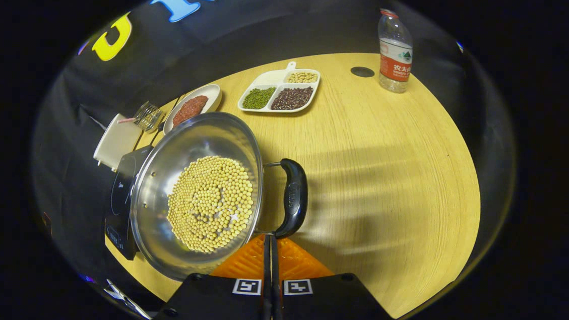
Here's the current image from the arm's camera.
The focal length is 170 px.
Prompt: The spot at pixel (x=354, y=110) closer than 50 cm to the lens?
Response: yep

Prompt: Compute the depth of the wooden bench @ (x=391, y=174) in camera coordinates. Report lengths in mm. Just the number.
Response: 175

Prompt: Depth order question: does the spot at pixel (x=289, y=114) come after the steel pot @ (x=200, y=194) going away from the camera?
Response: yep

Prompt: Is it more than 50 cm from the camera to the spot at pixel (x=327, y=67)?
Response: nope

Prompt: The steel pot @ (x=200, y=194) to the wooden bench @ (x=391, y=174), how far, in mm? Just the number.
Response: 284

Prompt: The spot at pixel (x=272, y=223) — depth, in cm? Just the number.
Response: 19.0

